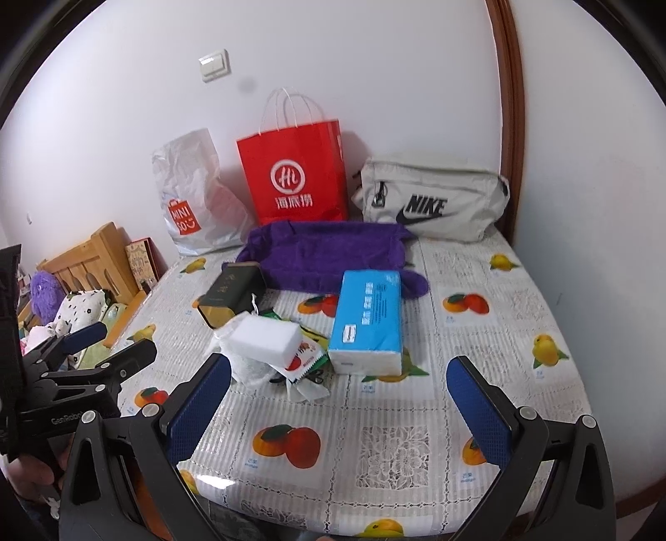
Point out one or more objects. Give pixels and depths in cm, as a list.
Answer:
- small red-and-white sachet [304,360]: 29.9 cm
- blue tissue pack [369,321]: 31.9 cm

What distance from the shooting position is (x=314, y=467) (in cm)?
23.0

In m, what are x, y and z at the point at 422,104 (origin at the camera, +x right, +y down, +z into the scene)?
(0.220, -0.471, 0.528)

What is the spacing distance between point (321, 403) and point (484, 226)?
0.512 metres

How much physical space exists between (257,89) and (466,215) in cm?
62.6

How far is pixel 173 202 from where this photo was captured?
514 mm

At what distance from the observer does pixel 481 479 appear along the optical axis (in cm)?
18.2

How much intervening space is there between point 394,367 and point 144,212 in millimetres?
1005

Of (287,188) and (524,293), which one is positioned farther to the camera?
(287,188)

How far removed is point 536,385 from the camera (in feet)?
0.822

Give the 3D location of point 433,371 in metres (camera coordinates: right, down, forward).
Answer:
(0.125, 0.116, 0.309)

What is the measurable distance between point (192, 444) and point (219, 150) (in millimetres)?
779

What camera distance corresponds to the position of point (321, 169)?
0.538 metres

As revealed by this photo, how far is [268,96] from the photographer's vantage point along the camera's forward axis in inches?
20.99

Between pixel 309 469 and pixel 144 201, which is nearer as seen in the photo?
pixel 309 469

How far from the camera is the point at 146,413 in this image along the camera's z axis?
0.193 ft

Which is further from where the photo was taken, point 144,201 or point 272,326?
point 144,201

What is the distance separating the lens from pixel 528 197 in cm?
54.6
